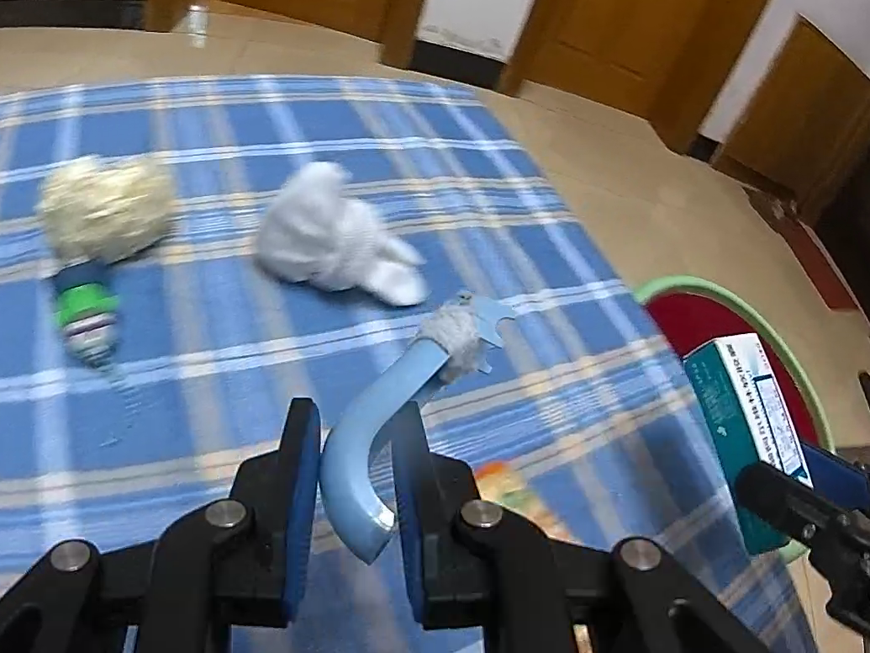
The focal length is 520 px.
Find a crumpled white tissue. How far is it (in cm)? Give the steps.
Location: (334, 231)
Opposite edges: (305, 284), (381, 217)
Size in the image = √((381 - 305)² + (284 - 217)²) = 101 px
Actual size ≈ 4.9 cm
Depth = focal length × actual size / size in the image = 520 × 4.9 / 101 = 25.2 cm
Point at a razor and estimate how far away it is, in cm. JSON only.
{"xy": [367, 433], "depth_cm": 10.7}
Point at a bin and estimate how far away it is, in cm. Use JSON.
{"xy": [716, 295], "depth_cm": 37.3}
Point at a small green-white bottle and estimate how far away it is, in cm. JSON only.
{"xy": [87, 315], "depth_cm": 19.7}
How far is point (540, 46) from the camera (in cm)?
189.7
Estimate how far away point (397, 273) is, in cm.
25.6
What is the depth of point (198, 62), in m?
1.524
